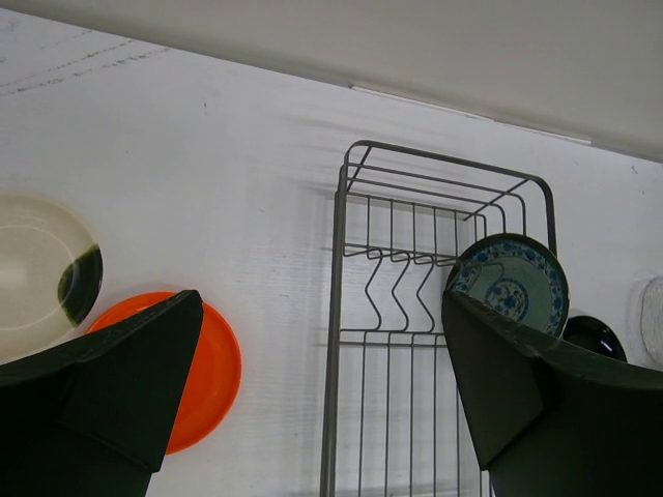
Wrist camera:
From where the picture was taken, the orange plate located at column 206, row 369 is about 40.4cm away.
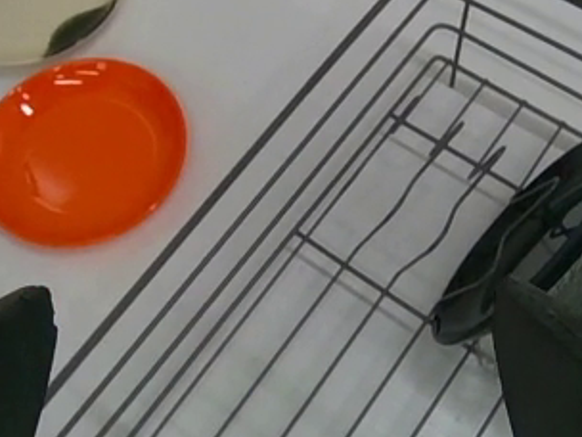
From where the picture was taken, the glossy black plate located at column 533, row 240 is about 38.8cm away.
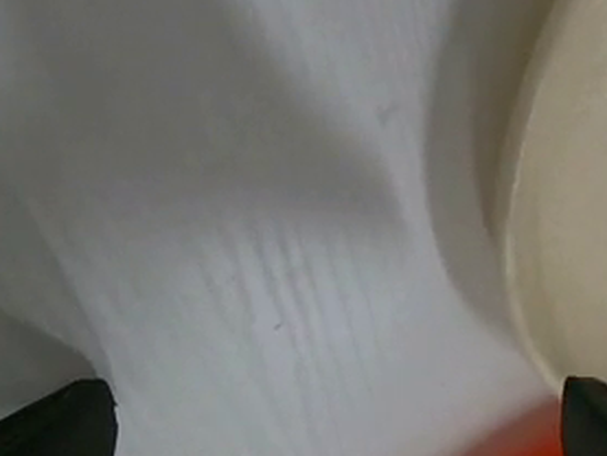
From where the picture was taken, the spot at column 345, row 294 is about 16.3cm away.
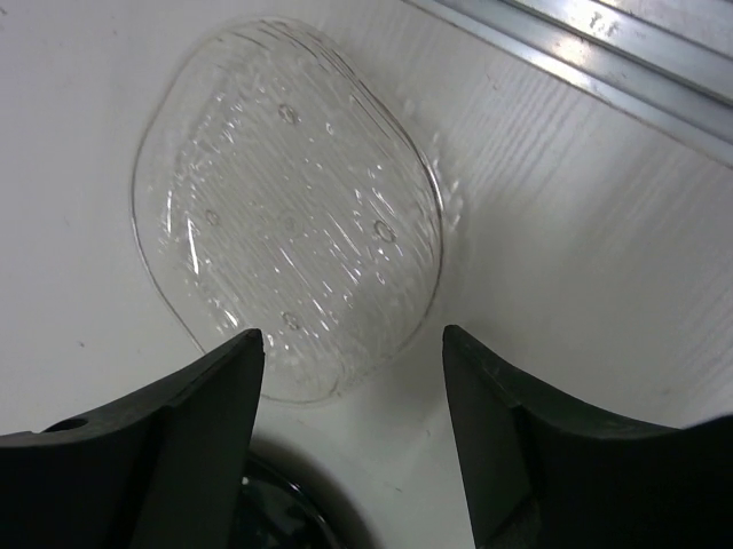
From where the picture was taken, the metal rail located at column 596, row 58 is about 13.4cm away.
